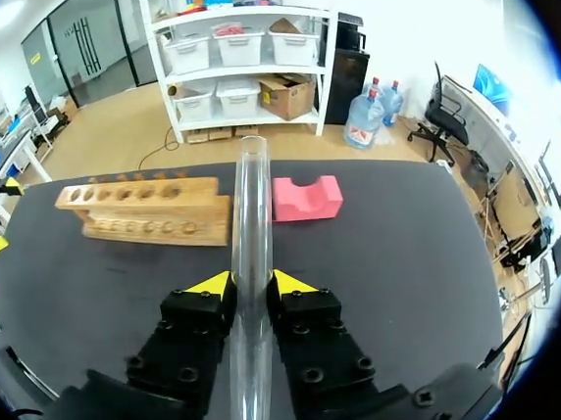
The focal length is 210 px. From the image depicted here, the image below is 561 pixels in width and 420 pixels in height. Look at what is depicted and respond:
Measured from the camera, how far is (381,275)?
0.765 ft

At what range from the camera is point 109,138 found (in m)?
1.557

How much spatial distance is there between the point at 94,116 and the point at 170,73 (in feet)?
7.083

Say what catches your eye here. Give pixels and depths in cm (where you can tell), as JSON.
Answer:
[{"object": "clear glass test tube", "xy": [250, 195]}, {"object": "rack", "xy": [144, 211]}, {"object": "pink foam block", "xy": [307, 197], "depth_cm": 26.5}]

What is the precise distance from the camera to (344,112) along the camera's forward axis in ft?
5.207

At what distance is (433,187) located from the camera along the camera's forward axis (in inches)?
13.00

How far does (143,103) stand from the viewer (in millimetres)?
1948

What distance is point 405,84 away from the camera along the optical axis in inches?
64.23

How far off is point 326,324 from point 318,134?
5.498ft

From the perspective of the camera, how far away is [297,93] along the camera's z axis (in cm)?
127.5

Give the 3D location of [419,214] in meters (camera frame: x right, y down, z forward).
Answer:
(0.233, 0.012, 0.290)

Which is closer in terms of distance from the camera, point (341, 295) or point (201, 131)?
point (341, 295)

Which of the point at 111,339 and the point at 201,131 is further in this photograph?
the point at 201,131

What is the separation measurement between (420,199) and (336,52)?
140.4 centimetres

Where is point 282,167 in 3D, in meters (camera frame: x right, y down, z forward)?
(0.004, -0.067, 0.324)

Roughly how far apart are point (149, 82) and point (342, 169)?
3541 millimetres

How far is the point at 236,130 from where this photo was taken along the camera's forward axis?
4.951 feet

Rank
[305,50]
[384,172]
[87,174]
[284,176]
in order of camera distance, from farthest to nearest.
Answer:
[87,174]
[305,50]
[384,172]
[284,176]
